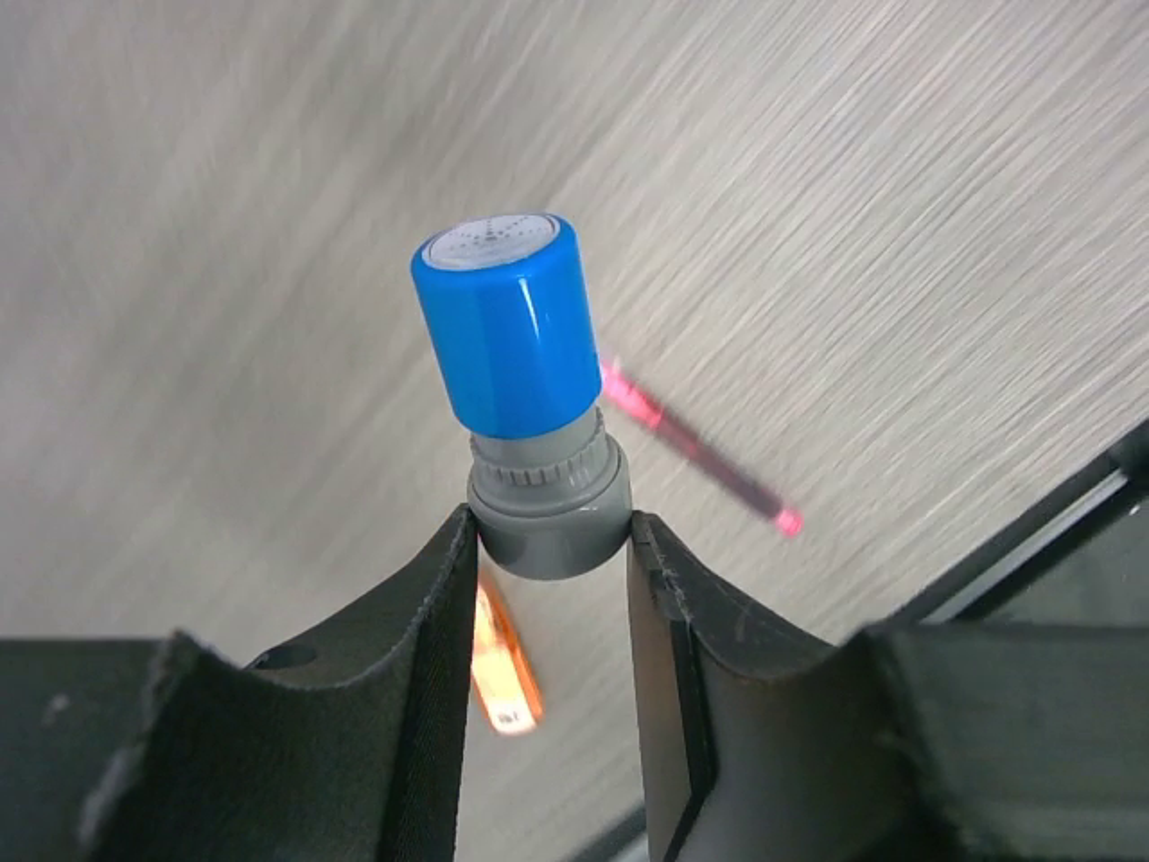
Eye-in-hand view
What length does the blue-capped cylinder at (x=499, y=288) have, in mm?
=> Roughly 39 millimeters.
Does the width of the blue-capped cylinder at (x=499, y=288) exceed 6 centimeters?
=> No
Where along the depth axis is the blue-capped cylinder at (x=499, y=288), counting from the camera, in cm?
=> Depth: 10.8 centimeters.
